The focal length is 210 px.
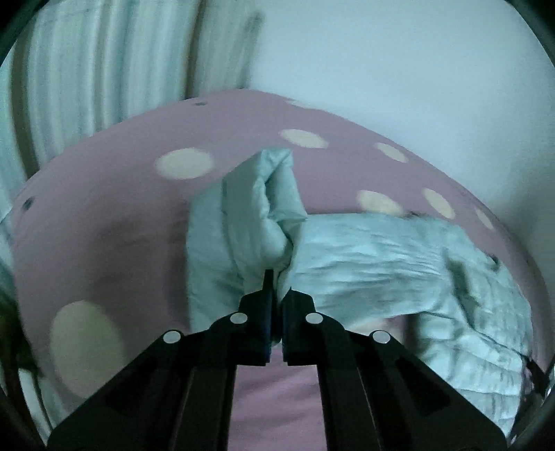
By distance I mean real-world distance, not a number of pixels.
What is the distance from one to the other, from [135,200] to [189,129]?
0.255 meters

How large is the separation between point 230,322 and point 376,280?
20.6 centimetres

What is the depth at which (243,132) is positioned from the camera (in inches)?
17.61

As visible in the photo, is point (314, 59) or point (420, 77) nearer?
point (420, 77)

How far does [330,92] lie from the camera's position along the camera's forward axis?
0.688m

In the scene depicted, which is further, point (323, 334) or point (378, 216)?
point (378, 216)

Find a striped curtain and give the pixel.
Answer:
[86, 76]

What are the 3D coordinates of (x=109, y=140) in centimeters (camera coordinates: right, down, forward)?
(-39.7, -21.3, 35.4)

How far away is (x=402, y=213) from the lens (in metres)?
0.355

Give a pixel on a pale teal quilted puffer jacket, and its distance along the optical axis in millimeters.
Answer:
(388, 256), 251 millimeters

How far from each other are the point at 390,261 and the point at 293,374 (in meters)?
0.182

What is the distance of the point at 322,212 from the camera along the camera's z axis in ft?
1.005

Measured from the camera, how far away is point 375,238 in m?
0.266

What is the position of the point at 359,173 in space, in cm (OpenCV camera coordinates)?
(17.5, -11.9, 41.9)

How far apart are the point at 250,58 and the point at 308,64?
0.265m

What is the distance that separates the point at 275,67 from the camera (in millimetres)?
711

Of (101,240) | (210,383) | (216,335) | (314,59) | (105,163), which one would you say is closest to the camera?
(210,383)

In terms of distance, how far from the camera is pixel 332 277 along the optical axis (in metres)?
0.225

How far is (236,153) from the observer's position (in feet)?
1.239
